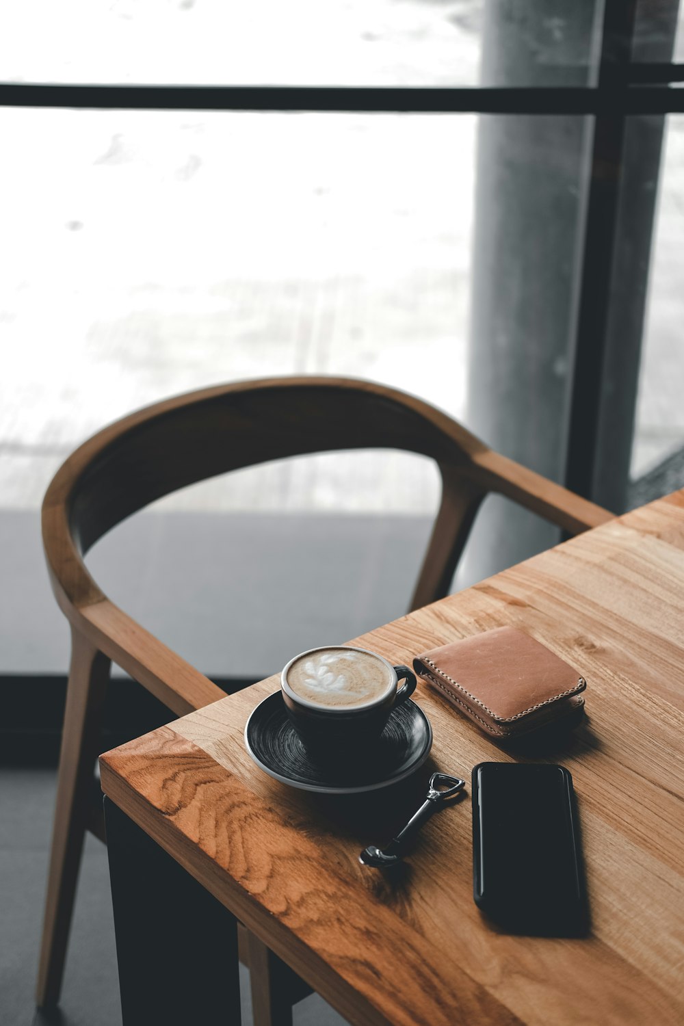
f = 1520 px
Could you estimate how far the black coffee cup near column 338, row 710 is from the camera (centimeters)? Roughly 113.5 centimeters from the viewpoint.
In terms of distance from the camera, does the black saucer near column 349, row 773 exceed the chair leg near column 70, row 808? no
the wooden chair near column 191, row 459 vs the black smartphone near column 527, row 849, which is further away The wooden chair, I'd say.
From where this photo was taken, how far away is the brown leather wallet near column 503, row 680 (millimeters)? The camera is 1235 millimeters from the brown leather wallet near column 503, row 680.
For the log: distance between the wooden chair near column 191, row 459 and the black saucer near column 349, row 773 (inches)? roughly 27.7 inches
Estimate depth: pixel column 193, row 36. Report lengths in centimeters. It's roughly 193.4 centimeters from the lens.
